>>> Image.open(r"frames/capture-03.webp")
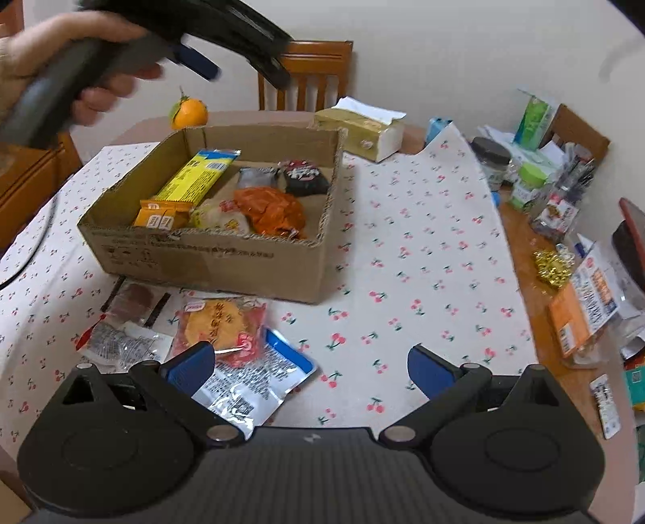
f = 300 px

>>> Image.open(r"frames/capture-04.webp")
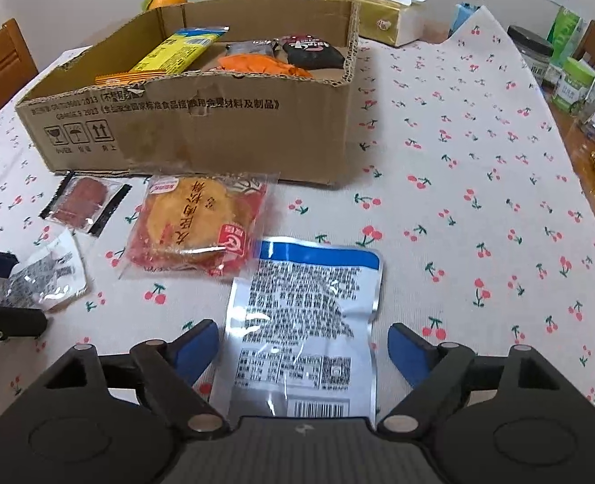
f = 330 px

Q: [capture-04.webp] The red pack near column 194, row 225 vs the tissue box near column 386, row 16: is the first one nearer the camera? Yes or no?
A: yes
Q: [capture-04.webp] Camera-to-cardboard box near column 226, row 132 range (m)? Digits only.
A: 0.183
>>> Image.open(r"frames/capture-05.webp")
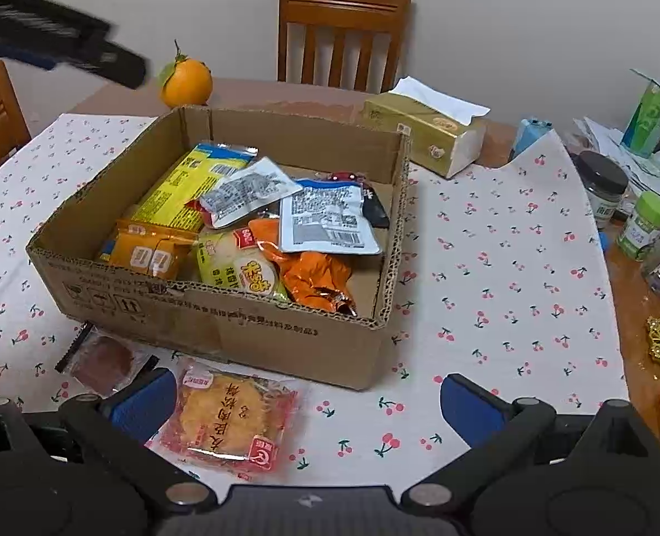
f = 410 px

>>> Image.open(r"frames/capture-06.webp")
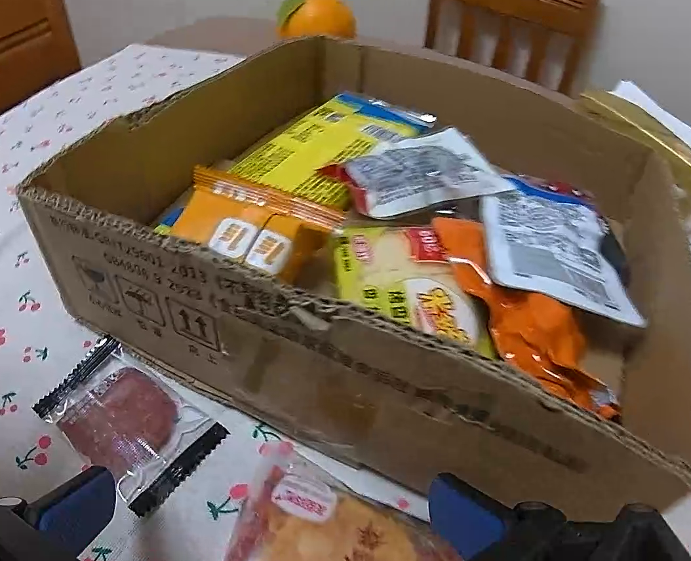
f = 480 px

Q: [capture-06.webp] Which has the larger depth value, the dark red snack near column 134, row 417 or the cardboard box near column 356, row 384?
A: dark red snack
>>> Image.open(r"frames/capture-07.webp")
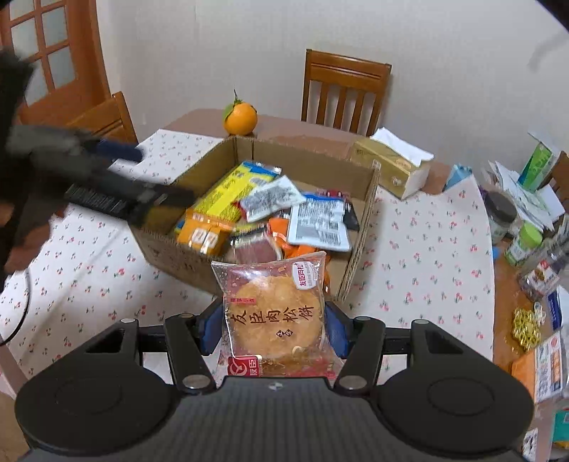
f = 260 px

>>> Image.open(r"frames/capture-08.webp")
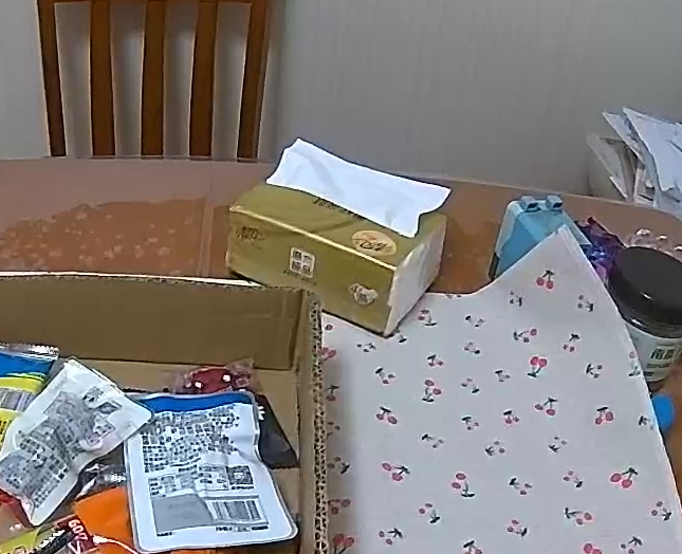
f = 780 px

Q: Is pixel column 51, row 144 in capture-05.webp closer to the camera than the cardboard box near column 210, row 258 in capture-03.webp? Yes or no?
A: no
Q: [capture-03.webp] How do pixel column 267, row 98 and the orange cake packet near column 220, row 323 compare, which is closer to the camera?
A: orange cake packet near column 220, row 323
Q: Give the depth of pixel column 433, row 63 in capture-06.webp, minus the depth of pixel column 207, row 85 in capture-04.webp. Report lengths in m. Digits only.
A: 0.146
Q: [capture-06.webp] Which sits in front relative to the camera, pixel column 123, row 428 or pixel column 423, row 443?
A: pixel column 423, row 443
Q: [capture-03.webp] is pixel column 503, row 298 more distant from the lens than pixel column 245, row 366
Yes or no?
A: yes
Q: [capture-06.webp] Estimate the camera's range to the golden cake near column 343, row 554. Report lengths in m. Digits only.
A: 0.128
